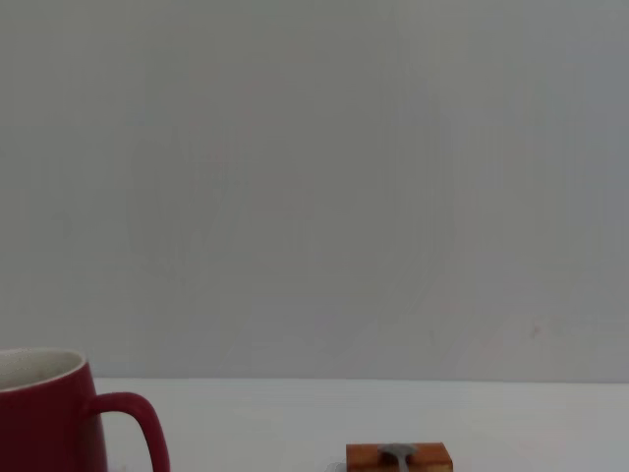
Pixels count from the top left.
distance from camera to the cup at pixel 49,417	27.7 cm.
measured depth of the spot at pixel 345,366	54.6 cm.
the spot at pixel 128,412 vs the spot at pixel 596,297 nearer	The spot at pixel 128,412.
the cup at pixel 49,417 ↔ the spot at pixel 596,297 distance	43.9 cm.
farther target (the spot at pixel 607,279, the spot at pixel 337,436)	The spot at pixel 607,279.
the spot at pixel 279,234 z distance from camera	53.2 cm.
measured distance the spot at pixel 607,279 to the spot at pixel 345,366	24.1 cm.
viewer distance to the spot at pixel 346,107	51.1 cm.
